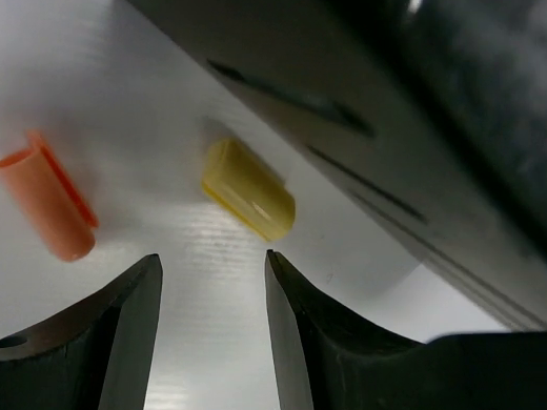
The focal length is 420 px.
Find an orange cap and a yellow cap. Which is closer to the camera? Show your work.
Orange cap: pixel (32, 173), depth ~ 12.8 cm
Yellow cap: pixel (238, 179), depth ~ 14.9 cm
Depths: 12.8 < 14.9
Closer: orange cap
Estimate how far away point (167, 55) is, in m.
0.145
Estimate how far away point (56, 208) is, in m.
0.134
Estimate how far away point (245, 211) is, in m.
0.155
